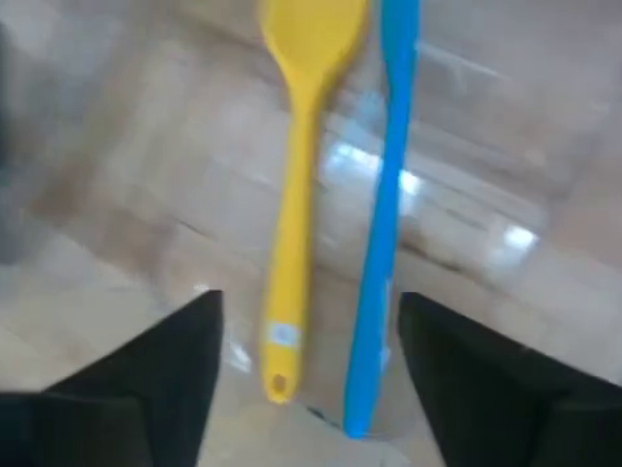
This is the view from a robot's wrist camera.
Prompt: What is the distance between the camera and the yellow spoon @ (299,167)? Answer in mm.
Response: I'd estimate 182 mm.

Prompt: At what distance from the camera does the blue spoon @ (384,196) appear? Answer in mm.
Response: The depth is 184 mm.

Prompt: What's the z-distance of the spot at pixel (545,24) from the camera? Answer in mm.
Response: Approximately 181 mm.

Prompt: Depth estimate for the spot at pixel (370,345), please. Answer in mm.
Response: I'd estimate 183 mm.

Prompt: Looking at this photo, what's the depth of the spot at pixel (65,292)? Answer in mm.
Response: The camera is 216 mm from the spot at pixel (65,292).

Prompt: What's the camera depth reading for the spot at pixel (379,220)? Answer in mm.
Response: Its depth is about 183 mm.

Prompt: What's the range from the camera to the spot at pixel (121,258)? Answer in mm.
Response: Looks like 211 mm.

